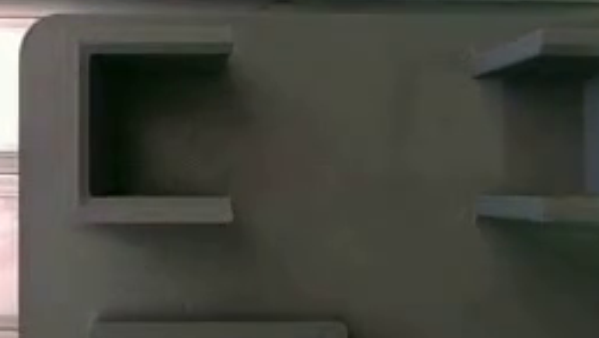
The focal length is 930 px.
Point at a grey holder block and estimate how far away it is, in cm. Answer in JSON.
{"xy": [597, 101], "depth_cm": 21.3}
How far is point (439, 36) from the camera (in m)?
0.22
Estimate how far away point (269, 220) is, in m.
0.22
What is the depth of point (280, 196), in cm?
22.0
